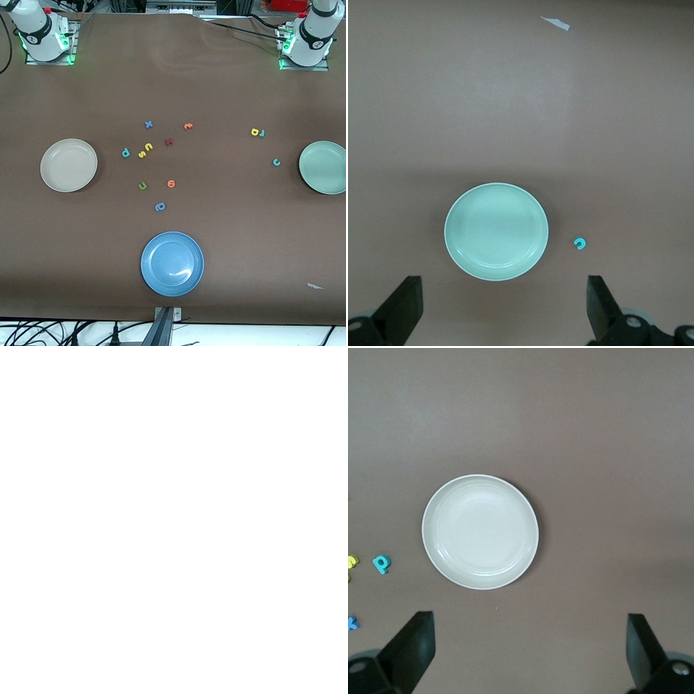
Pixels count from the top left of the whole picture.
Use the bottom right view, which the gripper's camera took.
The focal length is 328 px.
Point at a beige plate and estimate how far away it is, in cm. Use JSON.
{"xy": [479, 531], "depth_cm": 56.7}
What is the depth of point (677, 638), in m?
0.581
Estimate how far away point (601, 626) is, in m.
0.585
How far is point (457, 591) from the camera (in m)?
0.591
